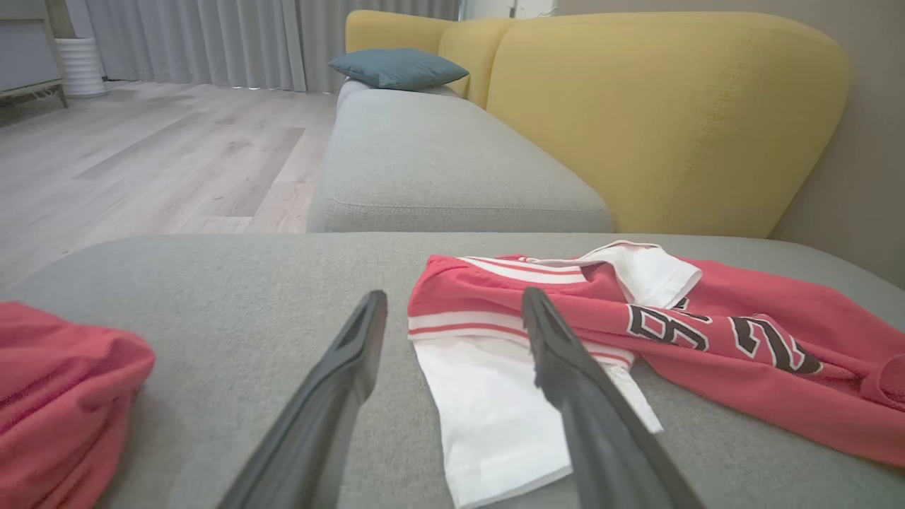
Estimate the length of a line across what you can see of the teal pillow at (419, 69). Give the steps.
Real size ≈ 60.0 cm
Edge pixels: (335, 69), (465, 69)
Size in the image = 465 − 335 = 130 px
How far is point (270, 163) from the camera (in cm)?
152.6
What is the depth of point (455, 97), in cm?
142.4
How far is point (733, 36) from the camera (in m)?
0.50
